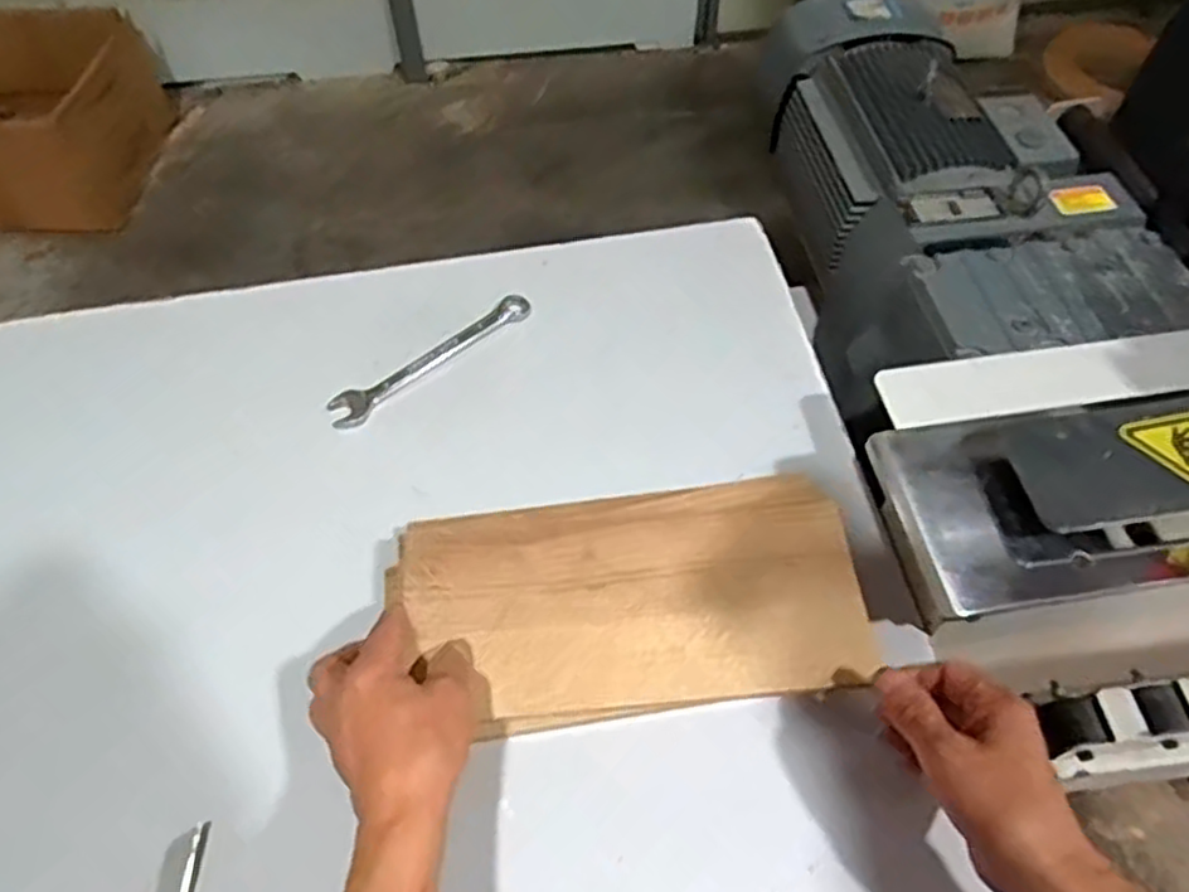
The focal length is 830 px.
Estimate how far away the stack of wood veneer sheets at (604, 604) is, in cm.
54.6
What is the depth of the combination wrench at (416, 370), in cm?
71.9
